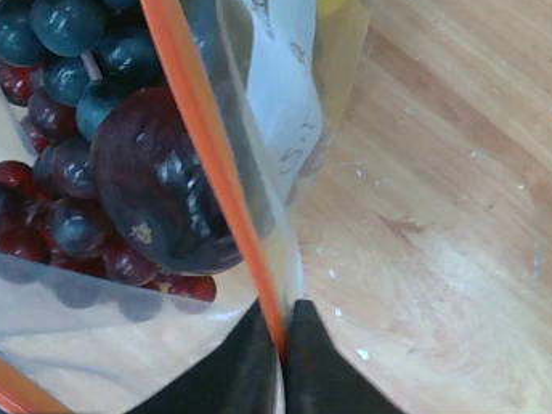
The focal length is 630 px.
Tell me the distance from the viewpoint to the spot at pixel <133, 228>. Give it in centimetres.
15.9 cm

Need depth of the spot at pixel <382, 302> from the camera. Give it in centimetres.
32.5 cm

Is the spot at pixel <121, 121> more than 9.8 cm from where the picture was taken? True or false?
true

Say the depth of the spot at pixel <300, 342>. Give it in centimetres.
11.2 cm

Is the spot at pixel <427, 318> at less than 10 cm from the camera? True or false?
false

